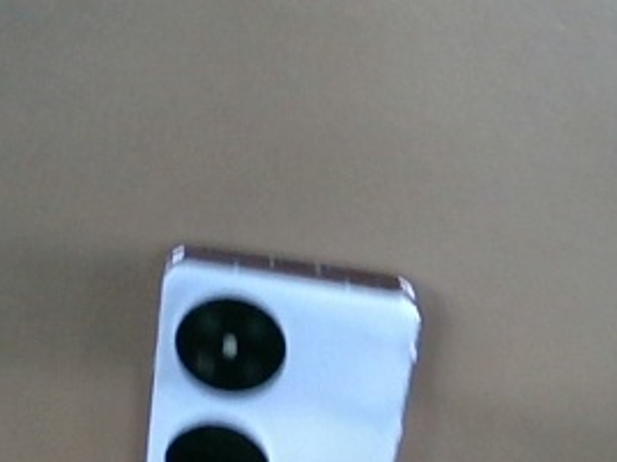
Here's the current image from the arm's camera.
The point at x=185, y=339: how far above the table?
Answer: It's 17 millimeters up.
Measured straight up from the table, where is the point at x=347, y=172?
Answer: It's 0 millimeters up.
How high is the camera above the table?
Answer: The camera is at 245 millimeters.
